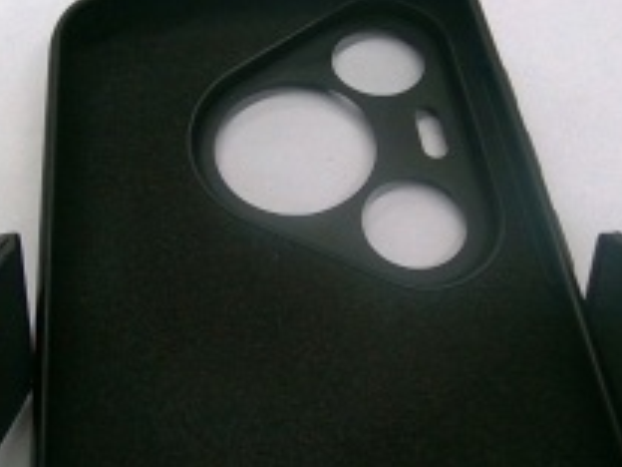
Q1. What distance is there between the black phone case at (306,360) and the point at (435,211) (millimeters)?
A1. around 40 mm

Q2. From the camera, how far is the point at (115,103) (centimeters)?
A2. around 11 cm

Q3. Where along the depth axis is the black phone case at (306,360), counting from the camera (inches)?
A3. around 4 in

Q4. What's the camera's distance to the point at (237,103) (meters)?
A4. around 0.12 m

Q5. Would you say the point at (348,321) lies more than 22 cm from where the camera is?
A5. no

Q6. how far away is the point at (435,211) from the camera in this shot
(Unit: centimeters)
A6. around 12 cm

